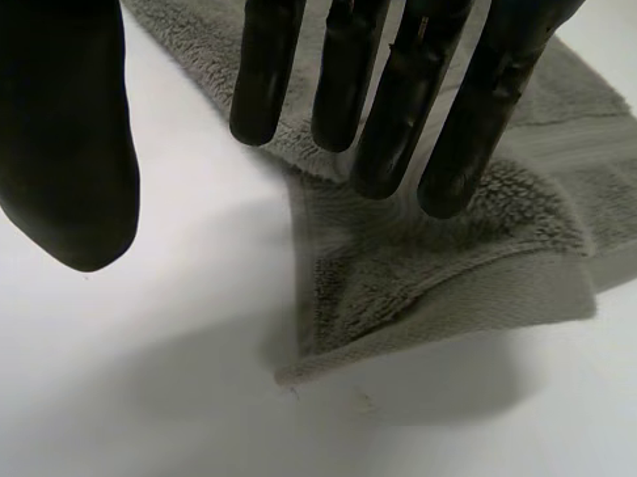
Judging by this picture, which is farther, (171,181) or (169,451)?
(171,181)

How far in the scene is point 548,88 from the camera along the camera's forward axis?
359mm

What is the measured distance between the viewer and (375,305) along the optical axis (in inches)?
7.87

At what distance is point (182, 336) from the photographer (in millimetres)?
183

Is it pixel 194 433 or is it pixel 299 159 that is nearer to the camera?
pixel 194 433

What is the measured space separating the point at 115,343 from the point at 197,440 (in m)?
0.044

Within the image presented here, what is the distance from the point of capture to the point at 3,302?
171 millimetres

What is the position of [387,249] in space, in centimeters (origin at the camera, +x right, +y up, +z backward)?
(2.8, -0.5, -21.7)

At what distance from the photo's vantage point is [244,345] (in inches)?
7.37

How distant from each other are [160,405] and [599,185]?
0.889ft

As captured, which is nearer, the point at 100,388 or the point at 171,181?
the point at 100,388

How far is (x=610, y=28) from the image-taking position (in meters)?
0.515

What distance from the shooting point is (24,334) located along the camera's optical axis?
0.549ft

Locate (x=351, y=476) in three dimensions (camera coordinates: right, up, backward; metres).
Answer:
(0.011, -0.078, -0.171)

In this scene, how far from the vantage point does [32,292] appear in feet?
0.577

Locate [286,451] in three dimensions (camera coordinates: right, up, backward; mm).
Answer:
(-11, -70, -170)

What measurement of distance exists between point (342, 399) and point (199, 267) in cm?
7.3

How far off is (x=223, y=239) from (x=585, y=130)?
259mm

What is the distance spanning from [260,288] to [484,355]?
9.5 cm

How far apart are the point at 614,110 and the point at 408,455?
303 millimetres

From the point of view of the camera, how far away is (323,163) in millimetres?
238
